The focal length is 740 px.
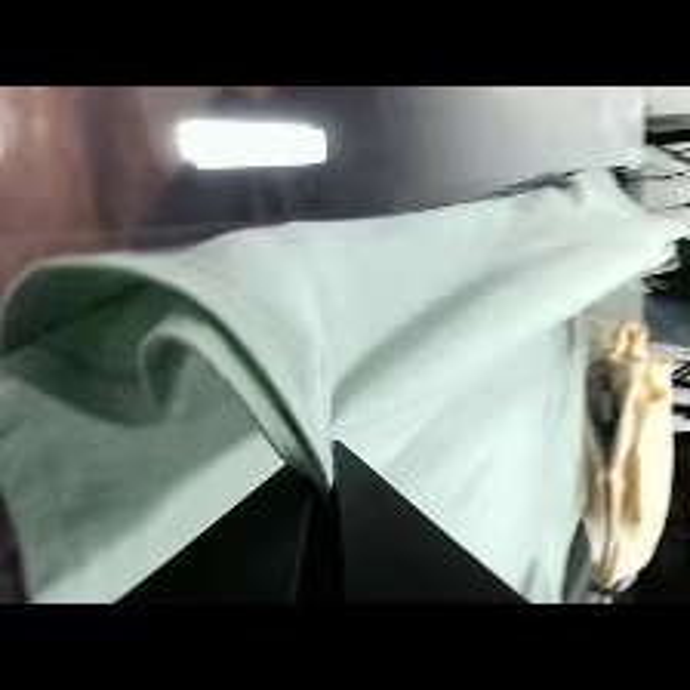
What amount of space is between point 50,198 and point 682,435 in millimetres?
1840

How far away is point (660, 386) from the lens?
0.99m

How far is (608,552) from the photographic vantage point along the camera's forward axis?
3.373ft

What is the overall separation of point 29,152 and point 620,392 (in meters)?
0.85

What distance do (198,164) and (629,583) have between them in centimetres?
107.1

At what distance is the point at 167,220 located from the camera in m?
0.26

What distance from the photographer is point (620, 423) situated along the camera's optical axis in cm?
93.3

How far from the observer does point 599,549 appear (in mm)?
1015

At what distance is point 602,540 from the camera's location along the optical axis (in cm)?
99.6

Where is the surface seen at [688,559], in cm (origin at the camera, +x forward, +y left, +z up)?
(171.1, -84.8, -46.9)

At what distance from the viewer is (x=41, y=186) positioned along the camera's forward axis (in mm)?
218

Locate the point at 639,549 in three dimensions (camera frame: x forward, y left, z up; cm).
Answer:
(106.5, -45.7, -27.9)

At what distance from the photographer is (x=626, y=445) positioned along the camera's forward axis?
3.147ft

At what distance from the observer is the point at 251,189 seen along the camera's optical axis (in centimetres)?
29.9

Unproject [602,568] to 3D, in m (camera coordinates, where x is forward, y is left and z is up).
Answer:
(1.030, -0.391, -0.295)

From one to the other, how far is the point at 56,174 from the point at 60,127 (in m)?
0.01

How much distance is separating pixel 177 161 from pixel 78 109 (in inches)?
1.74
